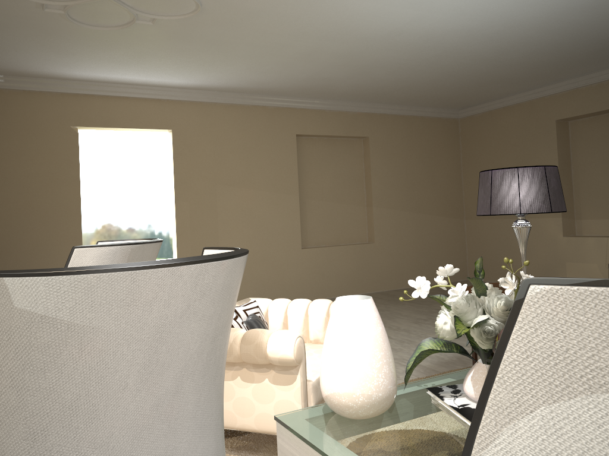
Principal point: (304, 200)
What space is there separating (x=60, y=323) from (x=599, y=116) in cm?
641

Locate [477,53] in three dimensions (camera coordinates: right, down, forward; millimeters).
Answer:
(1548, -1311, 4719)

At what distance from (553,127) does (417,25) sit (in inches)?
116

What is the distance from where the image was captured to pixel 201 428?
0.67 metres

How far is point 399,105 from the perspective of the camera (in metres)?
6.82

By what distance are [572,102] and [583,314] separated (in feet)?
20.8

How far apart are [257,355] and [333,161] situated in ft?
15.4

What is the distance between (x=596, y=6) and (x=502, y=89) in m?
2.50

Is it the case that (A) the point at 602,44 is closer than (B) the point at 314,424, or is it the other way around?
(A) the point at 602,44

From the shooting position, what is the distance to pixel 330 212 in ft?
21.2

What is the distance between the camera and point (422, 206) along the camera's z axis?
6.95 metres

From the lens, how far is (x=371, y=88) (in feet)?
19.1

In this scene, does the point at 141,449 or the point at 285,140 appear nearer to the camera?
the point at 141,449

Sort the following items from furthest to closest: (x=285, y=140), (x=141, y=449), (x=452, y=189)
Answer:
(x=452, y=189), (x=285, y=140), (x=141, y=449)

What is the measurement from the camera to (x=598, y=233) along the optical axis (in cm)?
584

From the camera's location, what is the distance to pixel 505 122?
664cm

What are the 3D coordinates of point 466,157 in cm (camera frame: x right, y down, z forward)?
(223, -58, 724)

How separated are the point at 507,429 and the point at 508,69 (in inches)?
219

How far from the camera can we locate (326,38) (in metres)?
4.14

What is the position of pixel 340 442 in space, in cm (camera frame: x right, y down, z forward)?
(43, 290, 630)

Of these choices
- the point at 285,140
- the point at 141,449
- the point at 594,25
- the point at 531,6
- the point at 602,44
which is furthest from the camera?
the point at 285,140

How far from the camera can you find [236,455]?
2157mm

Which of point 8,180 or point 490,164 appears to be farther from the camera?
point 490,164
